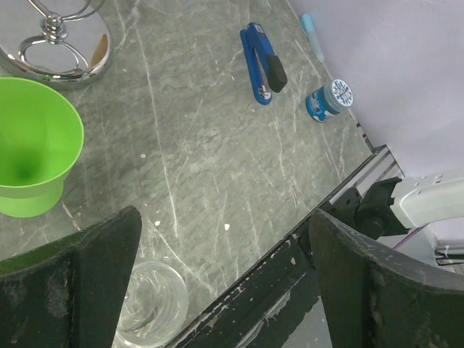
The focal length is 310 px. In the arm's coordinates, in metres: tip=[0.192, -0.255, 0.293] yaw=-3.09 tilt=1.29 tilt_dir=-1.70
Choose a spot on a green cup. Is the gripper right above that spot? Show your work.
Green cup: at (10, 128)
Where the gripper would land: (108, 258)
Gap right in the image ~ -0.113 m
Gap up in the image ~ 0.092 m
Image right, in the arm's axes = (cos(yaw), sin(yaw)) = (cos(-3.09), sin(-3.09)) = (-0.999, -0.052)
Image up, in the arm's axes = (-sin(yaw), cos(yaw)) = (0.052, -0.999)
Move = gap right * image right + gap up * image up = -0.113 * (-0.999, -0.052) + 0.092 * (0.052, -0.999) = (0.118, -0.086) m
Goal = tip + move = (0.192, -0.255) + (0.118, -0.086) = (0.310, -0.341) m
Length of the move = sqrt(0.118**2 + (-0.086)**2) = 0.146 m
Lined up (within 0.02 m)? 0.146 >= 0.02, so no
